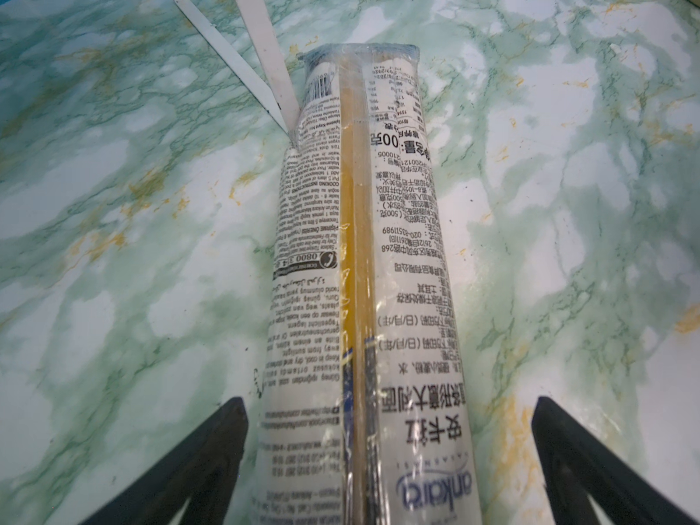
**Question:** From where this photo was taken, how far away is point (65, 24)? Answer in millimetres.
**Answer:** roughly 279 millimetres

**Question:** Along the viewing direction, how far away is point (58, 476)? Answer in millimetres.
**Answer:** roughly 141 millimetres

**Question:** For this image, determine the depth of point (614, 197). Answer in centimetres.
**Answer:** roughly 14.4 centimetres

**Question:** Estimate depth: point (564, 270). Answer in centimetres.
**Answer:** roughly 13.5 centimetres

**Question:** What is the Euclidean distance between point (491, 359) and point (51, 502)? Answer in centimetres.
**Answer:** roughly 18.5 centimetres

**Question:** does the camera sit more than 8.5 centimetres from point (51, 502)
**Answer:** yes

